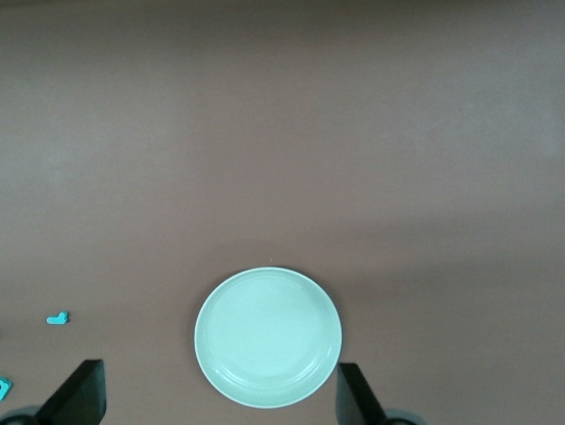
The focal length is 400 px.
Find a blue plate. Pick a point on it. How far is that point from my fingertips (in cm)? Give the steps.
Where the fingertips would meet: at (224, 371), depth ≈ 16.4 cm
Blue plate: at (266, 337), depth ≈ 54.9 cm
Forward = object depth - fingertip depth = 54.9 - 16.4 = 38.5 cm
Right of the fingertips ≈ 3.4 cm
Down from the fingertips ≈ 9.3 cm
Distance = √(forward² + right² + down²) = √(38.5² + 3.4² + 9.3²) = 39.8 cm
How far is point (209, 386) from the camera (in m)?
0.562
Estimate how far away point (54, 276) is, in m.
0.537
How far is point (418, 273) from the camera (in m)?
0.545
